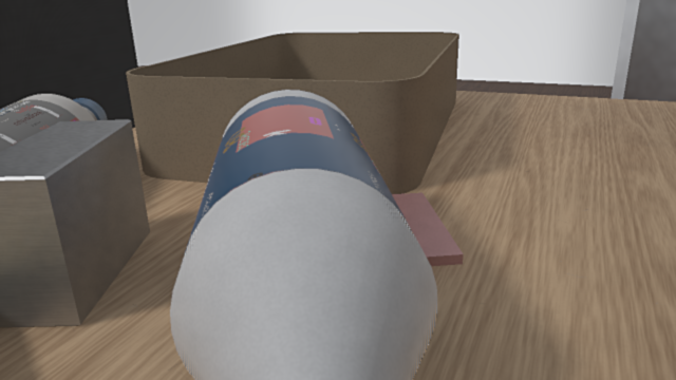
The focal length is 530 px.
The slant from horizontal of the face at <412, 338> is 78 degrees.
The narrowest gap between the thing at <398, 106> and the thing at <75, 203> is 7.0 cm.
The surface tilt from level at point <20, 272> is 90 degrees.
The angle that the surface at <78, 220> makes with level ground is 90 degrees.
